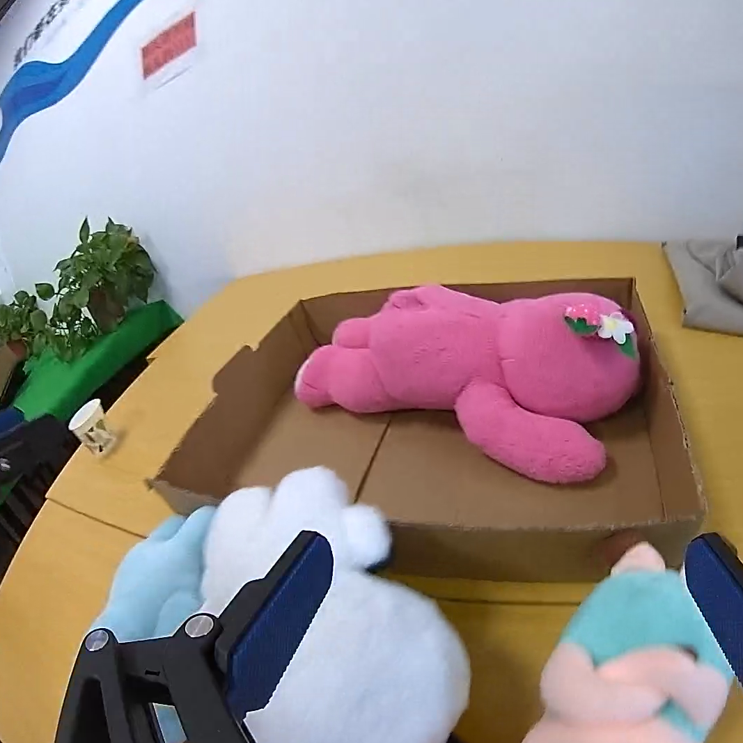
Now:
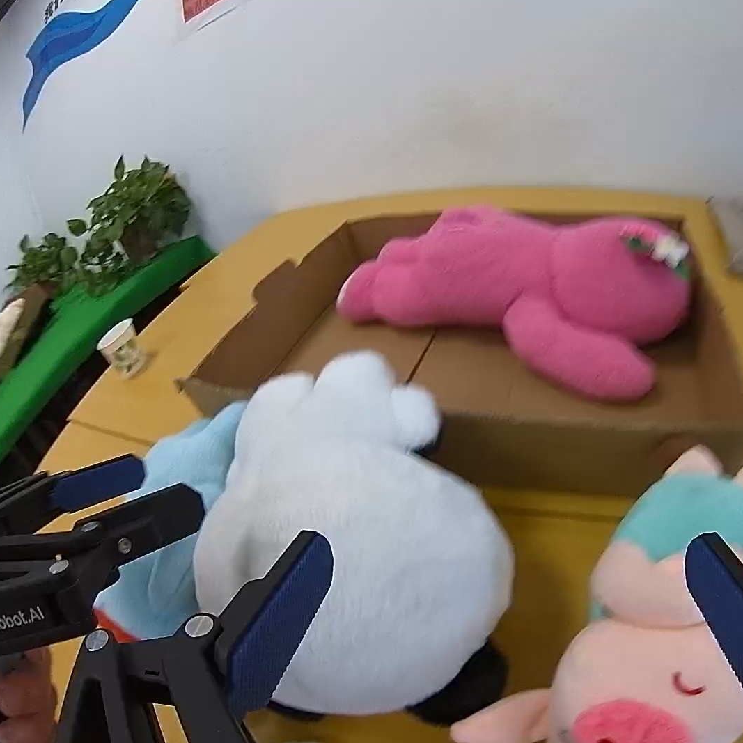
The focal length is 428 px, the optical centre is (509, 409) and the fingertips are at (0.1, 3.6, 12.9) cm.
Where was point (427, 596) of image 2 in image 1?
[388, 710]
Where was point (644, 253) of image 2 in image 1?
[590, 333]
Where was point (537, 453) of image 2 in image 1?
[488, 552]
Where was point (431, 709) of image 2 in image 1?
out of view
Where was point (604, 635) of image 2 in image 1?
[551, 735]
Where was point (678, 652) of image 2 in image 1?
out of view
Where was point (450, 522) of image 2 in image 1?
[403, 643]
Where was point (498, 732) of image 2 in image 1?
out of view
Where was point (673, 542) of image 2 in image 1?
[615, 645]
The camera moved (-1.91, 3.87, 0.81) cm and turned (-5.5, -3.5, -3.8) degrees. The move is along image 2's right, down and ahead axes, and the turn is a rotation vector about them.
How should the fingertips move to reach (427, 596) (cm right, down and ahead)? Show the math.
In image 1: (388, 710)
Lens distortion: too large to triangulate
Estimated depth ≈ 15.1 cm
Right of the camera ≈ -3.2 cm
Down from the camera ≈ 7.2 cm
From the fingertips = (right, down, depth) - fingertips = (-3.2, 7.2, 15.1) - (0.1, 3.6, 12.9) = (-3.3, 3.6, 2.2) cm
Between the fingers? no
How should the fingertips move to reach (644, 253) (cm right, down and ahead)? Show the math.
In image 1: (590, 333)
Lens distortion: too large to triangulate
Estimated depth ≈ 31.2 cm
Right of the camera ≈ 10.7 cm
Down from the camera ≈ -12.5 cm
From the fingertips = (right, down, depth) - fingertips = (10.7, -12.5, 31.2) - (0.1, 3.6, 12.9) = (10.6, -16.1, 18.3) cm
Between the fingers? no
